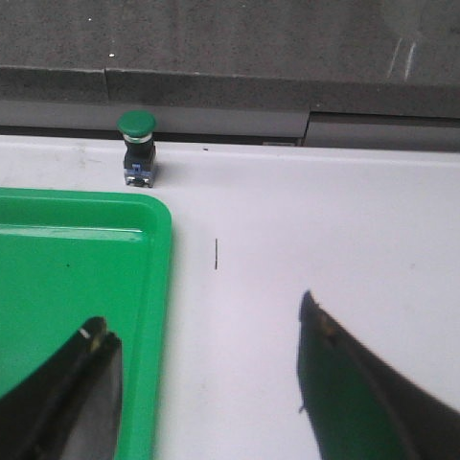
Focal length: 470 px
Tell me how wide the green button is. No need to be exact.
4 cm
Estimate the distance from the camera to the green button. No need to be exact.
47 cm
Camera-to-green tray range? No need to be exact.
43 cm
